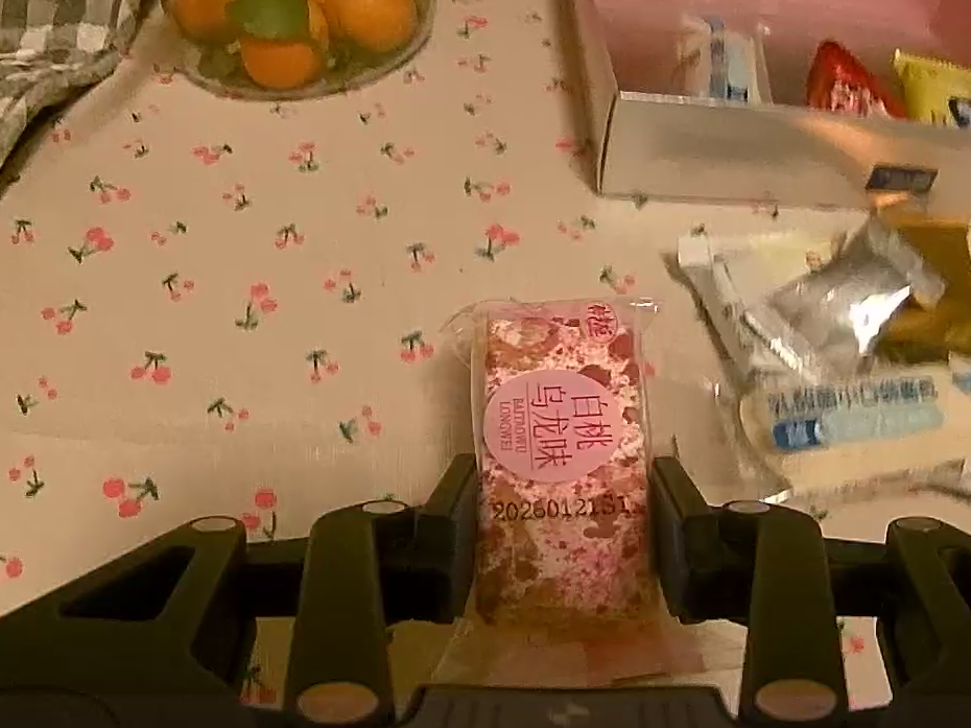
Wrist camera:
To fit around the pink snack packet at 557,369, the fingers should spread 3cm.
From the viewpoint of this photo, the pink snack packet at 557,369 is 16cm away.
